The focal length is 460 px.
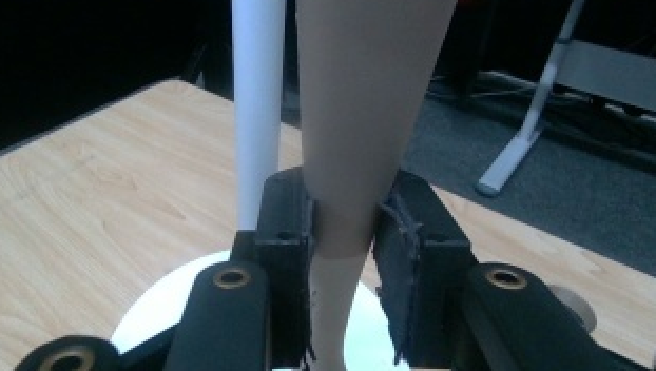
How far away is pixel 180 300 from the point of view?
34.6 cm

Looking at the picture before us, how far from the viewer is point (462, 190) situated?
148.2 cm

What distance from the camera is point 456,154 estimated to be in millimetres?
1644

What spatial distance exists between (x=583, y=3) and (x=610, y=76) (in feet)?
0.79

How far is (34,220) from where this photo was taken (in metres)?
0.41

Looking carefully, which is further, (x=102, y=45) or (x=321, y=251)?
(x=102, y=45)

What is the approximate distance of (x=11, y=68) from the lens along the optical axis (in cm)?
125.5

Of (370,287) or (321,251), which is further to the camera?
(370,287)

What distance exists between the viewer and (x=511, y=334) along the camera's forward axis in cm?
6.1

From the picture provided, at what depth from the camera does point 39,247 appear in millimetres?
387

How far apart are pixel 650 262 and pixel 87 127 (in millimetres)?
1411

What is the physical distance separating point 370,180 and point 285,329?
0.03 metres

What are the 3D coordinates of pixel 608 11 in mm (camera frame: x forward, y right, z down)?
(1611, 946, -589)

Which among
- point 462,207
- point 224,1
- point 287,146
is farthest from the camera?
point 224,1

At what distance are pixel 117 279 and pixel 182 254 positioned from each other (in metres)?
0.06

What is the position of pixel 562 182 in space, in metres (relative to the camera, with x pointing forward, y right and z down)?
(1.550, 0.762, -0.010)

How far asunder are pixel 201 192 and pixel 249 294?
16.27 inches

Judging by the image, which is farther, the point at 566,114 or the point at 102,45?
the point at 566,114

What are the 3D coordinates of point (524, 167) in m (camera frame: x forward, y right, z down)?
(1.608, 0.665, -0.061)

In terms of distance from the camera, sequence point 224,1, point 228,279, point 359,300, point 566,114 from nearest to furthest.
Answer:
1. point 228,279
2. point 359,300
3. point 224,1
4. point 566,114

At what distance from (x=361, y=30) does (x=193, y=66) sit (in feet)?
5.53

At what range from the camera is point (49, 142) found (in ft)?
1.68

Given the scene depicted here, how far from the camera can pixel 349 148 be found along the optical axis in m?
0.08
